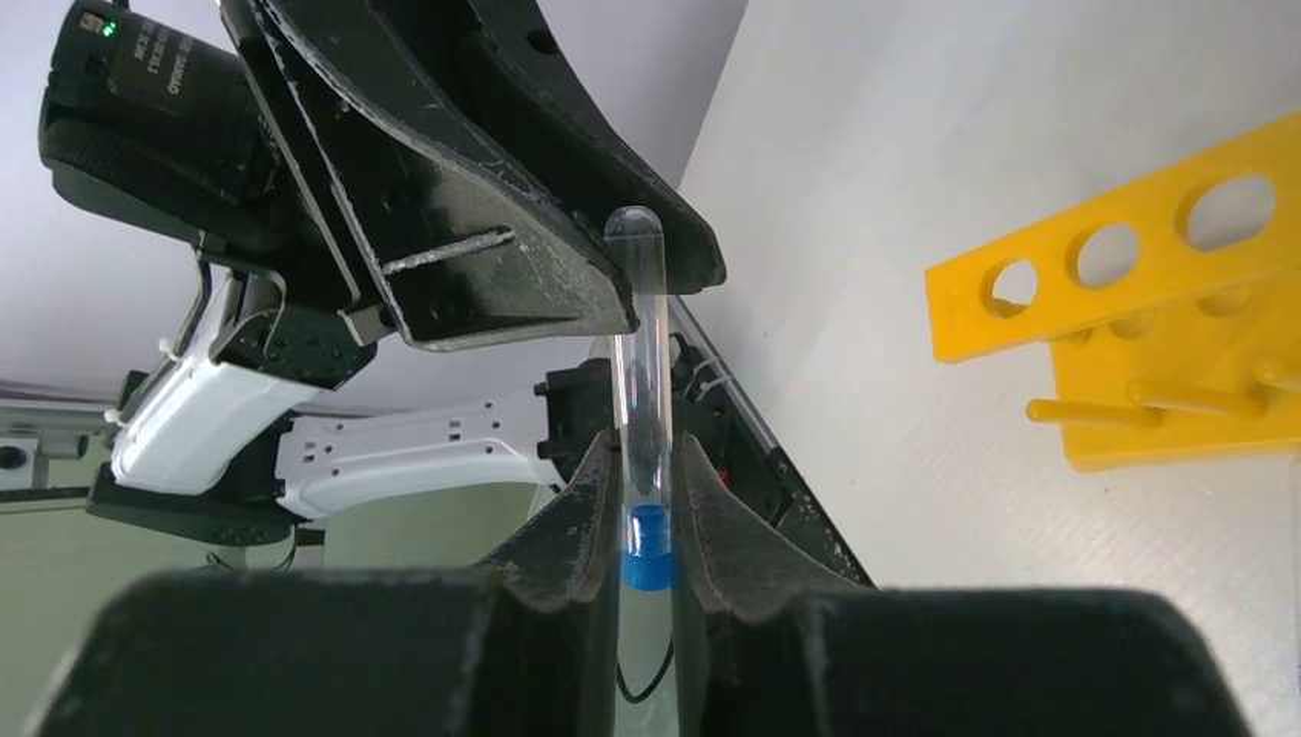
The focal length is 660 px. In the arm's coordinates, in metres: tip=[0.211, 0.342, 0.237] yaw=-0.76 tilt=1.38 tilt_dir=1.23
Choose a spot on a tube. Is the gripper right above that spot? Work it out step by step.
Tube: pixel (634, 231)
Spot straight below the gripper: (1194, 472)
Offset right in the picture: about 0.026 m (measured parallel to the ground, though from here the point appears left of the landing spot)
Offset up in the picture: about 0.038 m
Picture right, in the arm's axes = (cos(yaw), sin(yaw)) = (cos(-0.76), sin(-0.76)) = (0.725, -0.689)
Picture up, in the arm's axes = (-sin(yaw), cos(yaw)) = (0.689, 0.725)
Move = offset right * picture right + offset up * picture up = 0.026 * (0.725, -0.689) + 0.038 * (0.689, 0.725) = (0.045, 0.010) m
Goal = tip + move = (0.211, 0.342) + (0.045, 0.010) = (0.256, 0.352) m
Distance to move = sqrt(0.045^2 + 0.010^2) = 0.046 m
Lined up (within 0.02 m)? 0.046 >= 0.02, so no
